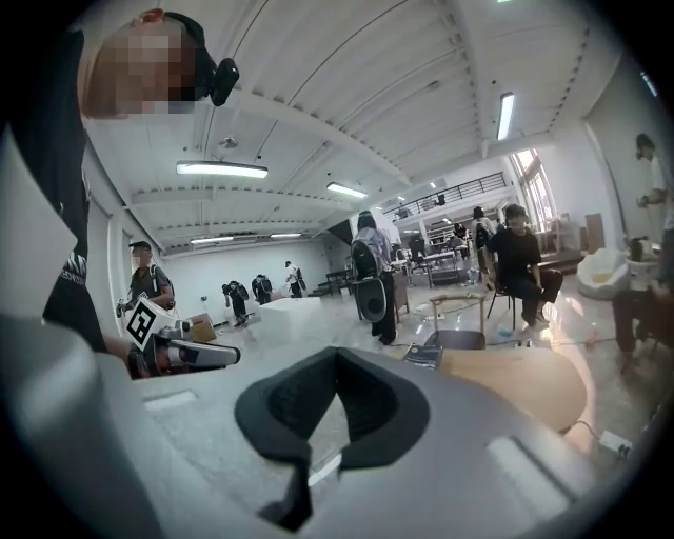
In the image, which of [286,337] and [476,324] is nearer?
[476,324]

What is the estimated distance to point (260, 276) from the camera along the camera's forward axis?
4.60 m

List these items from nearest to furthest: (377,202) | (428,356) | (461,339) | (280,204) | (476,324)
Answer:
(428,356) → (461,339) → (476,324) → (280,204) → (377,202)

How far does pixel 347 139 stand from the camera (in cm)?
194.3

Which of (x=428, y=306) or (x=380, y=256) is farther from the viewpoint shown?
(x=428, y=306)

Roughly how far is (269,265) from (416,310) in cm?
441.0

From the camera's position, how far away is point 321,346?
212.6 centimetres

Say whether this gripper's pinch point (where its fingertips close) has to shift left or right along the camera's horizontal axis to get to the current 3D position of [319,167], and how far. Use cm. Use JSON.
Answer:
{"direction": "left", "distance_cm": 34.4}

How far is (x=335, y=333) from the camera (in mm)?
2507

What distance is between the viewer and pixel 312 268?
522.0 centimetres

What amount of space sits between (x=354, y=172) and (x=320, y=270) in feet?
10.63

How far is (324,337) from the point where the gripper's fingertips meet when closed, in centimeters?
255.8

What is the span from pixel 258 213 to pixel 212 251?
2054 mm

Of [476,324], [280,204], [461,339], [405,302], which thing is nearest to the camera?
[461,339]

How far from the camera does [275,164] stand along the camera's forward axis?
2248 millimetres

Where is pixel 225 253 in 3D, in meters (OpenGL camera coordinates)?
(-3.562, 0.504, -4.410)

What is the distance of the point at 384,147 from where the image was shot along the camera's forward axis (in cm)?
236.0

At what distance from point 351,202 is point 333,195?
950 millimetres

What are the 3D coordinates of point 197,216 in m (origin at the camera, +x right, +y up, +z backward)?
(-3.305, 1.239, -2.902)

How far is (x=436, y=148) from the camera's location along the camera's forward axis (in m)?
2.44

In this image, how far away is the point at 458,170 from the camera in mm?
2857

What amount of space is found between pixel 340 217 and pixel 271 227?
7.376 feet

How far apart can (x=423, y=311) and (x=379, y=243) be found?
5.337 ft

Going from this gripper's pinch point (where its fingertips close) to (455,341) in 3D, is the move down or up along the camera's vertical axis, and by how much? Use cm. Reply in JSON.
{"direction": "down", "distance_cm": 43.6}

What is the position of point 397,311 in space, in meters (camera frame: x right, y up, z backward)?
(0.916, -0.652, -2.331)

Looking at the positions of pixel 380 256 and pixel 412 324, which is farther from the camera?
pixel 412 324

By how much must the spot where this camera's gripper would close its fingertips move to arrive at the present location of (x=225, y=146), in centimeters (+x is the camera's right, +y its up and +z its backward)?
(-116.7, 133.1, -109.6)
